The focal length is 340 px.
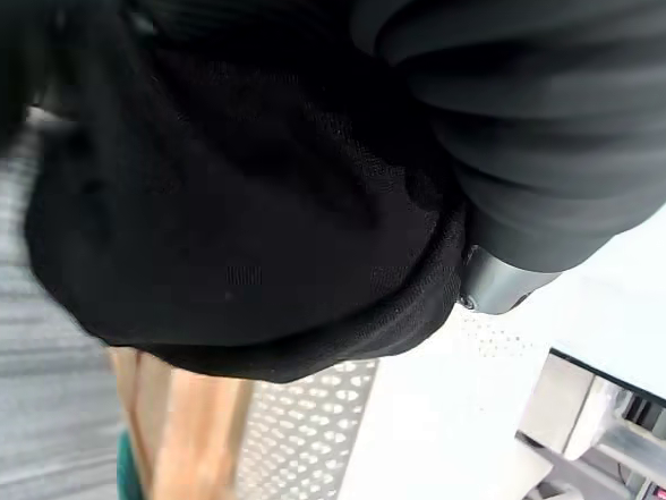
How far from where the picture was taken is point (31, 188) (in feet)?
0.361

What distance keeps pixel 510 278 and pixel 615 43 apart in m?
0.056

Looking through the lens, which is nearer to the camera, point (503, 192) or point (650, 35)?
point (650, 35)

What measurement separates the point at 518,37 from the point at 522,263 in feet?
0.173

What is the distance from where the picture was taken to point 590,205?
67mm

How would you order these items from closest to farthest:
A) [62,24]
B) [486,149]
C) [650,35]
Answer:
[650,35], [486,149], [62,24]

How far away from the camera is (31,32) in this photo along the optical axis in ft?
0.342

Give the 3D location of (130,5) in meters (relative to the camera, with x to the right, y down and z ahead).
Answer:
(-0.046, -0.056, 0.081)

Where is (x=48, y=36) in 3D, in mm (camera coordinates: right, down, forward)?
(-87, -65, 108)

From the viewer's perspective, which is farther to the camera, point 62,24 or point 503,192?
point 62,24

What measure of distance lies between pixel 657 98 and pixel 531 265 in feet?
0.143

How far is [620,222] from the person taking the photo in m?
0.070

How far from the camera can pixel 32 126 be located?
4.93 inches

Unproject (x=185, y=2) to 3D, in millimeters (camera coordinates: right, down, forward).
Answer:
(-31, -52, 75)

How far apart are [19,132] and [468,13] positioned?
15.2cm

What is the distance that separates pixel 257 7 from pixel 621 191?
0.080 m

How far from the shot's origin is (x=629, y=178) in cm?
6.0

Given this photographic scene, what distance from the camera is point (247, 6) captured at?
0.073m

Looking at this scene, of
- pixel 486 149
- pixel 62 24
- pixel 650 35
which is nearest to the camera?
pixel 650 35

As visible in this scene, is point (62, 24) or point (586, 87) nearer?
point (586, 87)

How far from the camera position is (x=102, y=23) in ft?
0.290

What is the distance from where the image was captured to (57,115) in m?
0.108
